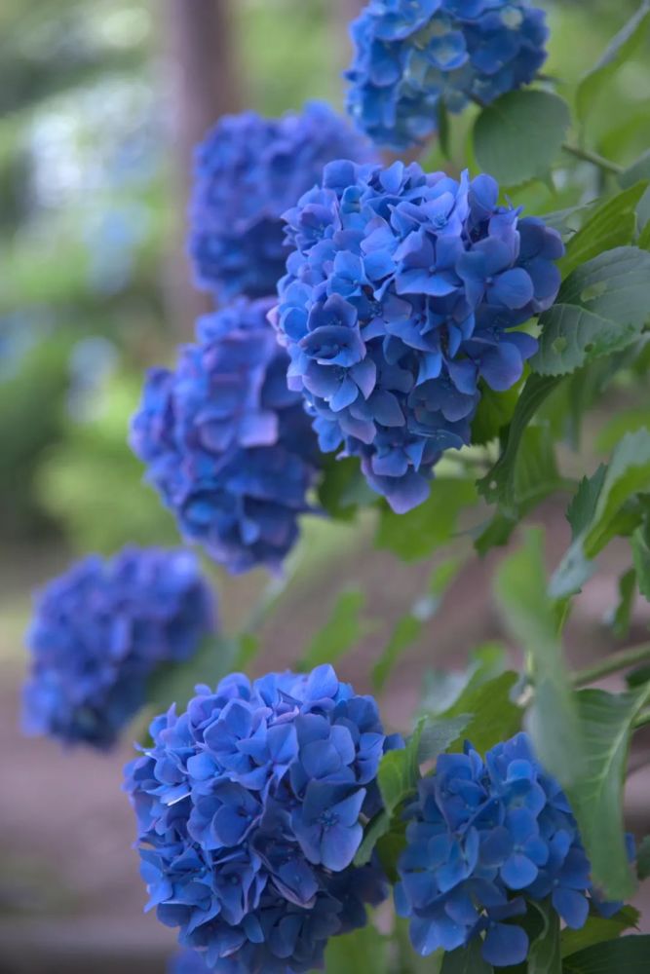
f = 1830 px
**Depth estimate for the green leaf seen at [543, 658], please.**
~78.4cm.

